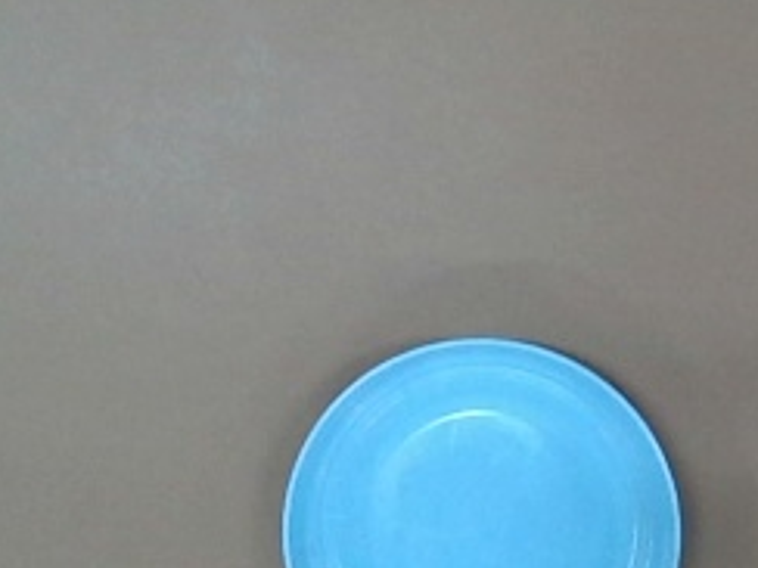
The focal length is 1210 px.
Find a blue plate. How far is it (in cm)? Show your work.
Position in the image: (483, 507)
Endpoints: (284, 533), (678, 533)
Size in pixels = 678 - 284 = 394 px
Real size ~ 19.9 cm
Depth = focal length * real size / size in pixels = 1210 * 19.9 / 394 = 61.1 cm
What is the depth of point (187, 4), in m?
0.616
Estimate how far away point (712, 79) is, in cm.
61.7
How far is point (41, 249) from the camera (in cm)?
62.3
